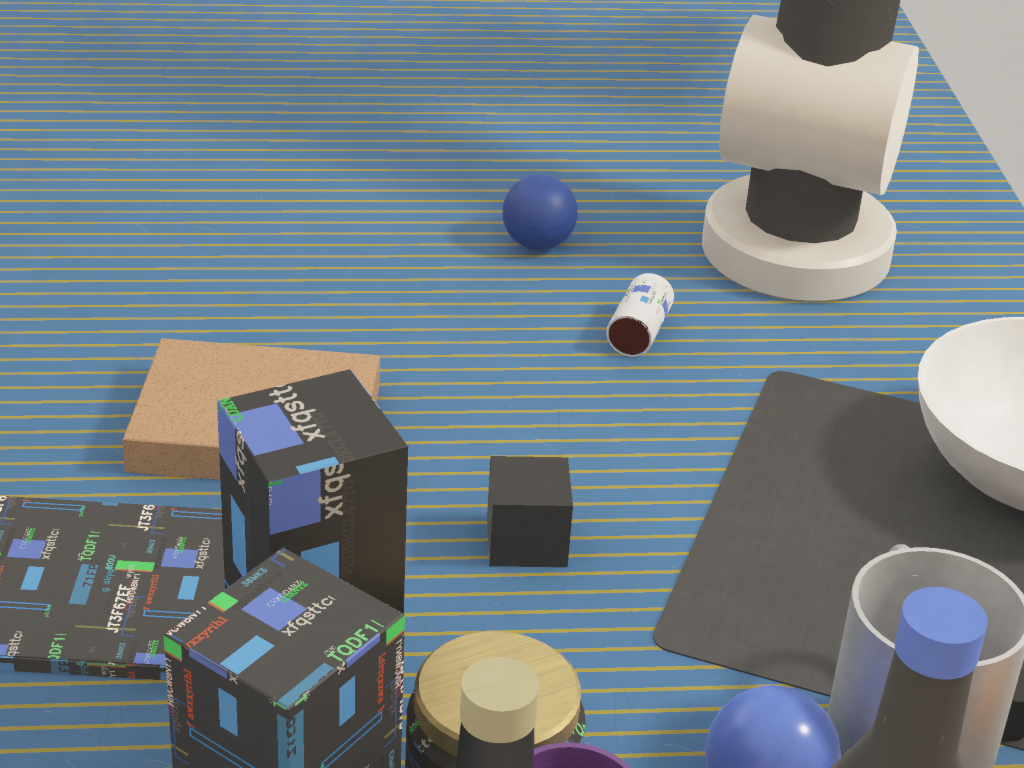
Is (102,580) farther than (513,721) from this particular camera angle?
Yes

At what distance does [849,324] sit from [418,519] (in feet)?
1.272

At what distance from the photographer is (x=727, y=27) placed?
71.23 inches

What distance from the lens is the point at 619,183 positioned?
5.090 feet

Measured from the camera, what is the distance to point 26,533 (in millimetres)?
1142

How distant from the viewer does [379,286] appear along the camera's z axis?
1.406 m

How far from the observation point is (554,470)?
1.159 m

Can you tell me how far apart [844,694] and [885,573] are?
0.224ft

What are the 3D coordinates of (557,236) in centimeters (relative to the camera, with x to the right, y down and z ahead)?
(3.4, -10.9, 143.4)

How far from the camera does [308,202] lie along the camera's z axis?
1501 mm

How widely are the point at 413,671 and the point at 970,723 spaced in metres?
0.305

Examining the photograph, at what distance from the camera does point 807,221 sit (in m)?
1.411

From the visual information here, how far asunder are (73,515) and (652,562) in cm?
34.9

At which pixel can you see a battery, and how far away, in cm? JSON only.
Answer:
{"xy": [640, 315], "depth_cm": 133.3}

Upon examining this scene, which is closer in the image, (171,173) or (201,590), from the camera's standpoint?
(201,590)

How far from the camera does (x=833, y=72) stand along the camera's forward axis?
1348 mm

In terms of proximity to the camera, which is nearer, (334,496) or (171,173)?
(334,496)

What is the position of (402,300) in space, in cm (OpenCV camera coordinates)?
(-7.9, -6.0, 139.2)
